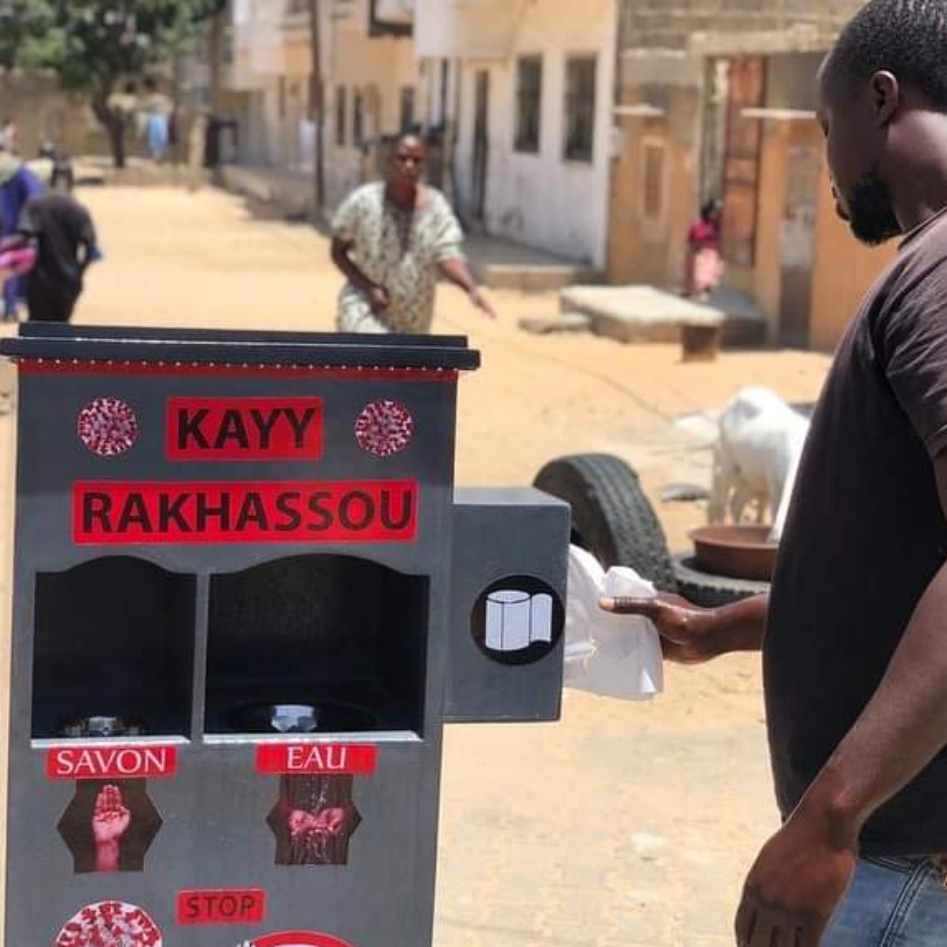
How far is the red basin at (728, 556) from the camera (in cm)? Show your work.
Opposite edges: (692, 545), (777, 554)
Actual size: about 29.1 cm
Apparent size = sqrt((777 - 692)^2 + (554 - 545)^2) = 85 px
Focal length: about 1950 px
Distance from the camera = focal length * actual size / apparent size = 1950 * 29.1 / 85 = 667.6 cm
